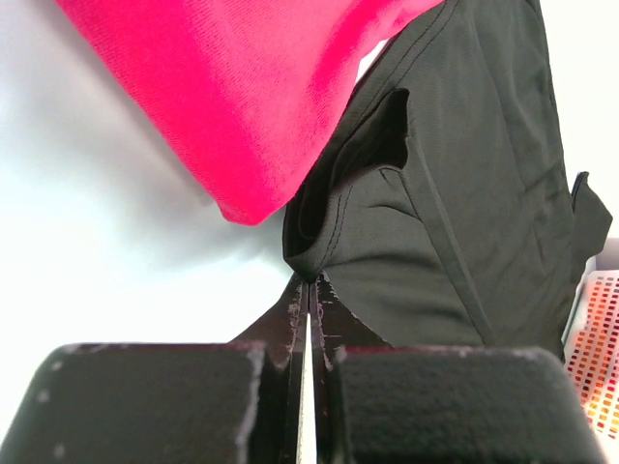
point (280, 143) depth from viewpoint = 121 mm
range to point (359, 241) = 200 mm
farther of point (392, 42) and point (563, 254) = point (563, 254)
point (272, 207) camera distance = 124 mm
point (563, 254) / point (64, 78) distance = 555 mm
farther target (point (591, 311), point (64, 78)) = point (591, 311)
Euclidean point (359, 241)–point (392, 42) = 111 mm
